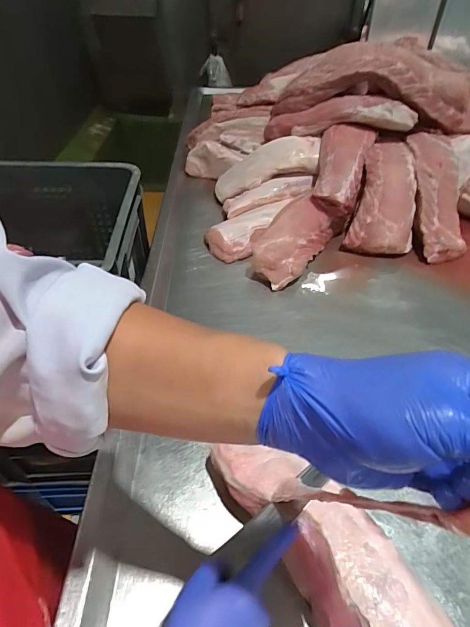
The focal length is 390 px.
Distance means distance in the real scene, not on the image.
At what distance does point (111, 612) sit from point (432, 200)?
3.223 ft

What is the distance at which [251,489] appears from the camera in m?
0.448

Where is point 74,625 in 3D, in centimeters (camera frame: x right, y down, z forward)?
(-16.2, 31.6, 39.1)

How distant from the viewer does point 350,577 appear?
38.3 centimetres

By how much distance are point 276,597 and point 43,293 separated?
410mm

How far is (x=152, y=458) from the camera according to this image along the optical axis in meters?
0.537

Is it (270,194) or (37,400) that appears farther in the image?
(270,194)

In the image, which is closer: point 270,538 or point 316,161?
point 270,538

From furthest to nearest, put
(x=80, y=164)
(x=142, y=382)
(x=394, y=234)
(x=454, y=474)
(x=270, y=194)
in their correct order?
(x=270, y=194) > (x=394, y=234) > (x=80, y=164) > (x=142, y=382) > (x=454, y=474)

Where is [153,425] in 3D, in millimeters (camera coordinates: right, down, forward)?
(-52, 71, 245)

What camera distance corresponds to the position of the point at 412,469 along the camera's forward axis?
0.179 m

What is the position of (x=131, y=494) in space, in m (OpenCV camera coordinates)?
(-0.133, 0.232, 0.497)

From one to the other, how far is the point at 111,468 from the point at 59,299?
34.9cm

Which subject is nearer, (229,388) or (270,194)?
(229,388)

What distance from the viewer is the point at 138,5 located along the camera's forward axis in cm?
179.4

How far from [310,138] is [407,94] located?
27.4 cm

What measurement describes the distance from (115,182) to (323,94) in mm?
584

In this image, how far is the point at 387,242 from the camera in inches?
34.74

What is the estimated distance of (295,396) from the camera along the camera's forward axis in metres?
0.203

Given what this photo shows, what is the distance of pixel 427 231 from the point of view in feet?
2.968

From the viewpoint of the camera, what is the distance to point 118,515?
0.475 meters

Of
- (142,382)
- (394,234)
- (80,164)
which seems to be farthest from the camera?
(394,234)

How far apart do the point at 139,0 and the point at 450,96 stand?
1.565m
